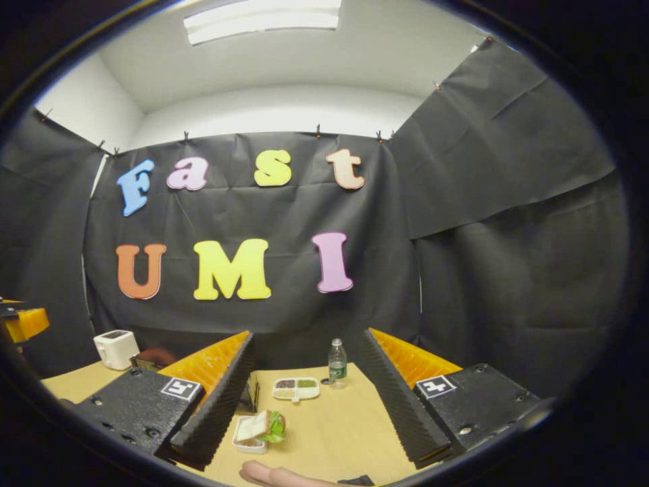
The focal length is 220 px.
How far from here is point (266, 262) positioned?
972 mm

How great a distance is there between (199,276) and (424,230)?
111.8 cm

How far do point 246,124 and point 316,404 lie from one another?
173.6 cm

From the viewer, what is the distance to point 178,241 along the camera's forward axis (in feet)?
2.86

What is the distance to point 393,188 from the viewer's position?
47.91 inches

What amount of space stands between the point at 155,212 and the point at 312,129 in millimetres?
1121

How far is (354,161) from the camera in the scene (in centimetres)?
121.4

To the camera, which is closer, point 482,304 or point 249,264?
point 482,304

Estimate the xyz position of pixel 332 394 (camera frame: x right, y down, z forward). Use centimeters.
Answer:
(4.2, 58.1, 57.4)

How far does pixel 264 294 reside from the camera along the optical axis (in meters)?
0.93

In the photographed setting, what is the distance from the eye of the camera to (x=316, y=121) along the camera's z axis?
4.309ft

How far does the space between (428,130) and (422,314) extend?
1081 mm

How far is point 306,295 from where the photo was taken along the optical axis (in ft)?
3.15

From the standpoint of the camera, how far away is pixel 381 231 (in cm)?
114.0

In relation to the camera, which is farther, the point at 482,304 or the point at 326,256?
the point at 326,256

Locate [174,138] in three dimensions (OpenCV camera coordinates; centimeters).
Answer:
(-93.4, -77.7, 99.5)

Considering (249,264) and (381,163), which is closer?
(249,264)
